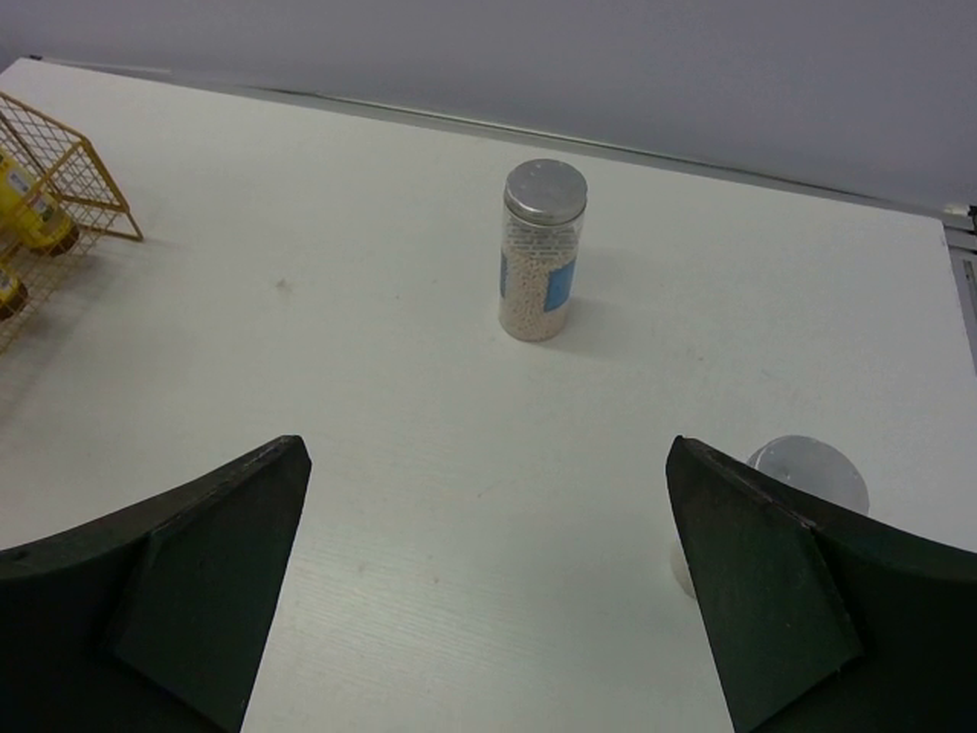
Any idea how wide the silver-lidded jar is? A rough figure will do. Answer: 5 centimetres.
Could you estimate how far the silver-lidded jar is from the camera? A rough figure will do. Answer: 41 centimetres.
